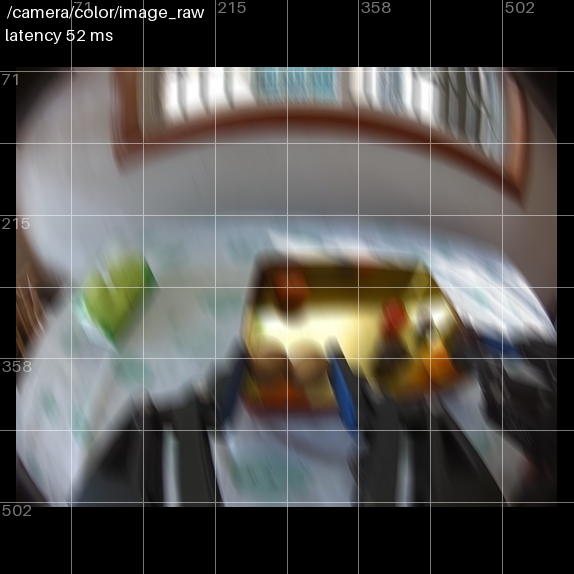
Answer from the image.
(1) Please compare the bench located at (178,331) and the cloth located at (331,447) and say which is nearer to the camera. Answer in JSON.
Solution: {"answer": "cloth"}
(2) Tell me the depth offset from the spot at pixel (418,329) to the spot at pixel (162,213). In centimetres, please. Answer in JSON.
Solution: {"answer_cm": 36.5}
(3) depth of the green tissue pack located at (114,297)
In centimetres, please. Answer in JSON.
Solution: {"answer_cm": 21.0}
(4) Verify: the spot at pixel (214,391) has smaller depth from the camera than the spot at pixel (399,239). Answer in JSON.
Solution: {"answer": true}
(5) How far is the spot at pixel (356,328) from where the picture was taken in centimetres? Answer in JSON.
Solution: {"answer_cm": 23.7}
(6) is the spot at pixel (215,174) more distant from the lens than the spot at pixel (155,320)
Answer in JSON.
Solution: {"answer": true}
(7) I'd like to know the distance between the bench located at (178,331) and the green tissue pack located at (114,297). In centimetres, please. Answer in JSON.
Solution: {"answer_cm": 11.0}
